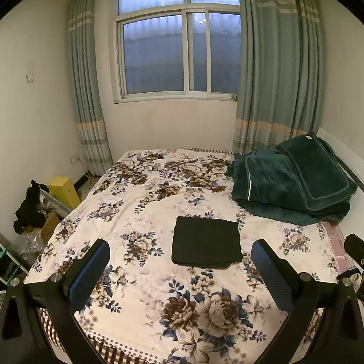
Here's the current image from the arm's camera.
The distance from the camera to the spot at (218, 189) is 3.5 feet.
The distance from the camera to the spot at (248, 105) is 4.3 feet.
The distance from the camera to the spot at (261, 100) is 4.2 feet.
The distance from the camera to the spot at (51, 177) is 4.9 feet.
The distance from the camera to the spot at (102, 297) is 1.7 feet.
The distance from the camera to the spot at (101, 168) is 6.6 feet.
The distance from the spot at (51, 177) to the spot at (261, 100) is 7.4 feet.
